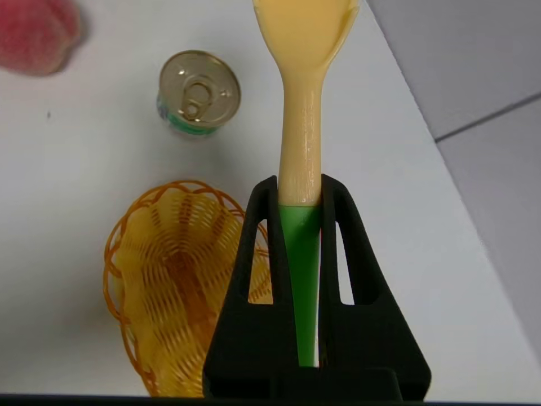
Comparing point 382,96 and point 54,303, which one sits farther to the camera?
point 382,96

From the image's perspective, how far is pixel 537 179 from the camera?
36.8 cm

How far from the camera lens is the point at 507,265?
1.407 ft

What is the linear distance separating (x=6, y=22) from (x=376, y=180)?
0.35m

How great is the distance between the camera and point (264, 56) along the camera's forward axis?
0.38 metres

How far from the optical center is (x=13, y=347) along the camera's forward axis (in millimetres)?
234

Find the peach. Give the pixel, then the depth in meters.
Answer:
(14, 34), 0.224 meters

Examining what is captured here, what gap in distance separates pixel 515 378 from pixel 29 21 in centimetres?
58.0

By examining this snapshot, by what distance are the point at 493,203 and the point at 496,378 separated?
200 mm

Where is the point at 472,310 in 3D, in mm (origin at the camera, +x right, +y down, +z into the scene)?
(233, 125, 424)

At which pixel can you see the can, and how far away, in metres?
[198, 93], 0.297 metres

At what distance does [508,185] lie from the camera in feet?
1.29

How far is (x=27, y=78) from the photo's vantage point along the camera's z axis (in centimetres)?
27.4

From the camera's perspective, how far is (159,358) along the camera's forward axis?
24.1 cm

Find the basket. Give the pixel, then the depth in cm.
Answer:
[171,282], 26.9 cm

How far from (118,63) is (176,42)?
60 mm

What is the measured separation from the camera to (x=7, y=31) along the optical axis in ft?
0.73

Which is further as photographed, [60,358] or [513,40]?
[513,40]

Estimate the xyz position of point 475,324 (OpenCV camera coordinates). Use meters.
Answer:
(0.236, 0.140, 0.422)

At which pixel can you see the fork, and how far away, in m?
[300, 163], 0.115 m

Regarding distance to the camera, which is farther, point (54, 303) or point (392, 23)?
point (392, 23)
